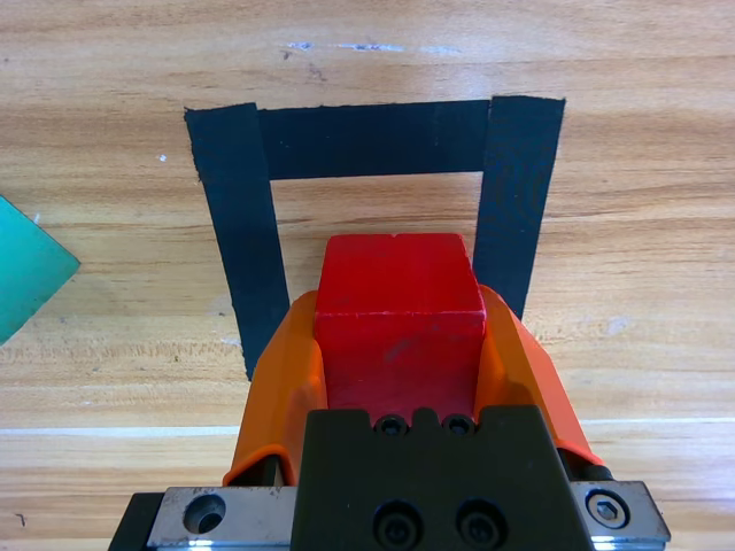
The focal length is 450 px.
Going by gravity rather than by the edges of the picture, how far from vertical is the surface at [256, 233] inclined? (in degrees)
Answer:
90 deg.
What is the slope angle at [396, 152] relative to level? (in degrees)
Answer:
1 deg.
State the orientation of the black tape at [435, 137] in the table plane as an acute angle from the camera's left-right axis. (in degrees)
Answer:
3 deg.
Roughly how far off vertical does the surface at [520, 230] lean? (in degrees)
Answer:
90 deg.
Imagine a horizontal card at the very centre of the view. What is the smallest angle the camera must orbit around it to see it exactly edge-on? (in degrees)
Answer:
57 deg.
